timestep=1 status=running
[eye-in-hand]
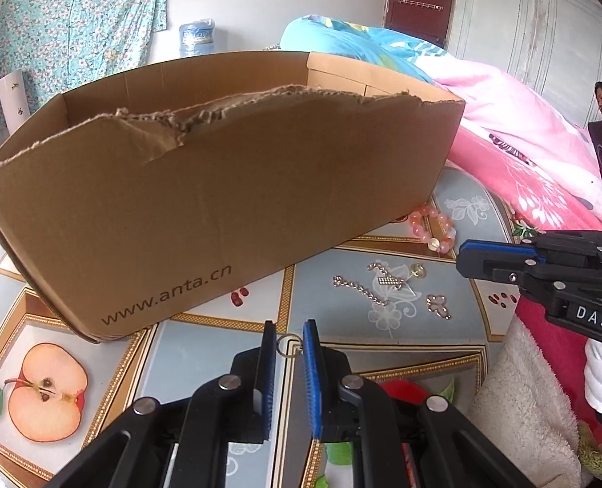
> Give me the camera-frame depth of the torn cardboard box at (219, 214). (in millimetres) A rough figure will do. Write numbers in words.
one hundred sixteen millimetres
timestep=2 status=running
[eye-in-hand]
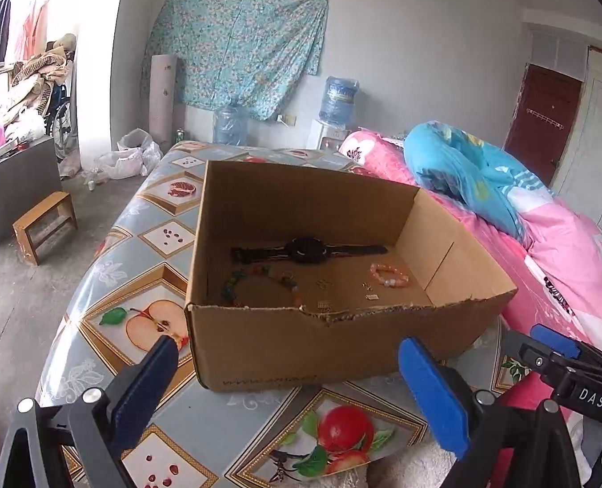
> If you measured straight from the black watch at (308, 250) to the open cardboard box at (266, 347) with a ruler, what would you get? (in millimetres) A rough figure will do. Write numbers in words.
two hundred six millimetres
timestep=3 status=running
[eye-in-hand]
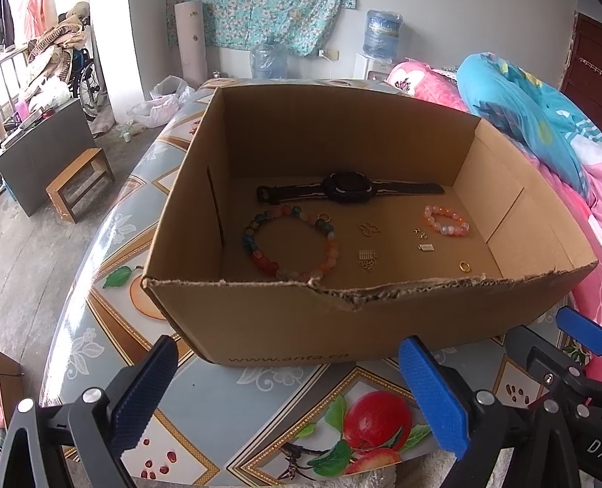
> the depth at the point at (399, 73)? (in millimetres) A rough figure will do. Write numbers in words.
seven hundred eighty-seven millimetres
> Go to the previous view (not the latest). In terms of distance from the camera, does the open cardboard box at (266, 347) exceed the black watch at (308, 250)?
no
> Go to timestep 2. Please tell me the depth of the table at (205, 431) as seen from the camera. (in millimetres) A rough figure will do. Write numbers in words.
one hundred sixty-seven millimetres
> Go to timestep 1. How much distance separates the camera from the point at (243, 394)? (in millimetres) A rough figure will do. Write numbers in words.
seventy-three millimetres
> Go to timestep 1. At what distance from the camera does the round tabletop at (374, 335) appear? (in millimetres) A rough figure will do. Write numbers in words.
one hundred forty-nine millimetres
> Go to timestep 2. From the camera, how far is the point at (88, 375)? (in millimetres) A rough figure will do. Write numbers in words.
one hundred sixty-six millimetres
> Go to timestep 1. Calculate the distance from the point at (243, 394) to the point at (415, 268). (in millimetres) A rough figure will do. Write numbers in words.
one hundred sixty millimetres
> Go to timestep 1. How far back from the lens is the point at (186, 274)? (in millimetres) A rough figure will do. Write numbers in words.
one hundred twenty-seven millimetres
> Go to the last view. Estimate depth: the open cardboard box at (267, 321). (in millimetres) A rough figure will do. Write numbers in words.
one hundred twelve millimetres
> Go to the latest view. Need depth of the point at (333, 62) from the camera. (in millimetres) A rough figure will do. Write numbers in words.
one thousand eight hundred twenty-two millimetres
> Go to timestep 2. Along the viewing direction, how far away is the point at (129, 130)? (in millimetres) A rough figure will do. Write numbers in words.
one thousand six hundred three millimetres
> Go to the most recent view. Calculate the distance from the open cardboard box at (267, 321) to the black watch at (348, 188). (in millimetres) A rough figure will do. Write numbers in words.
two hundred seven millimetres
